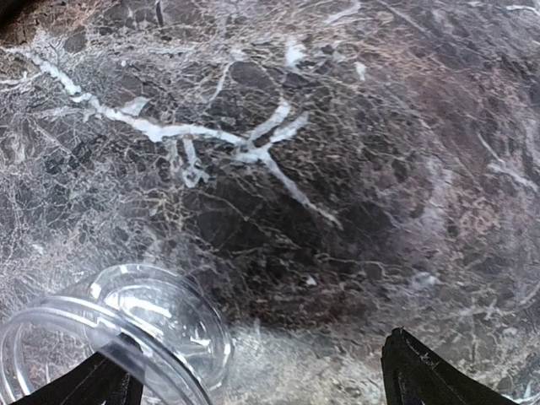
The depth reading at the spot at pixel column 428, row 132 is 5 inches.
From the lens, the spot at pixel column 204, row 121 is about 5 inches away.
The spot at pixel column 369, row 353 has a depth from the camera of 5 inches.
